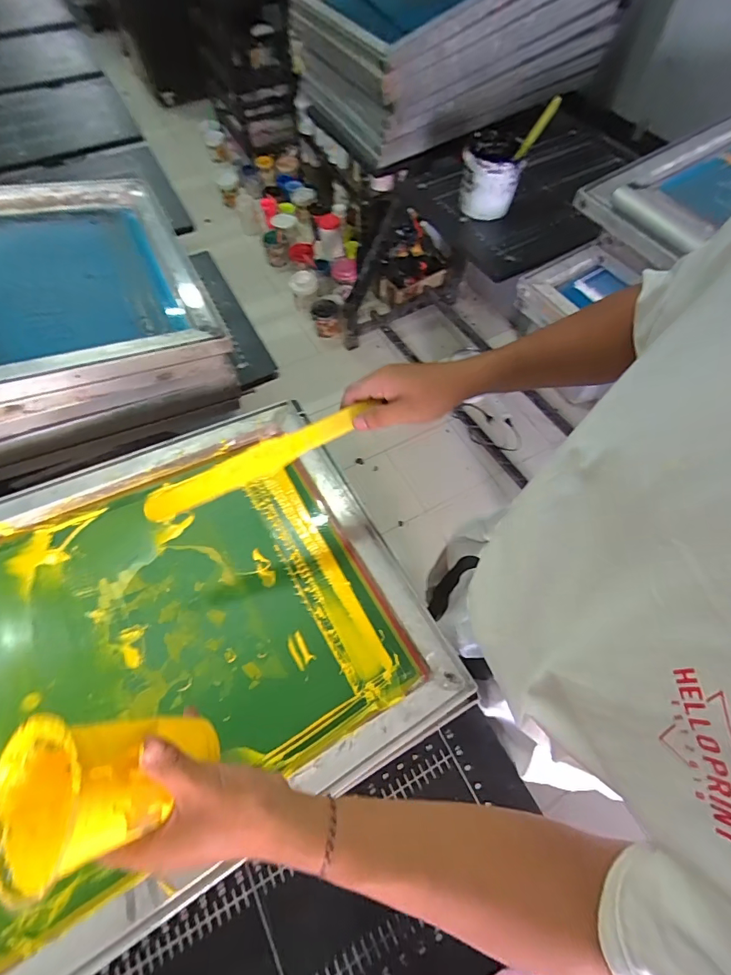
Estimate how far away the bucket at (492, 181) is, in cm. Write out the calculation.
Endpoints: (469, 149), (469, 219)
Actual span ≈ 14.4 cm
Span in the image = 219 − 149 = 70 px
Focal length ≈ 420 px
Depth = focal length × actual span ÷ span in the image = 420 × 14.4 ÷ 70 = 86.4 cm
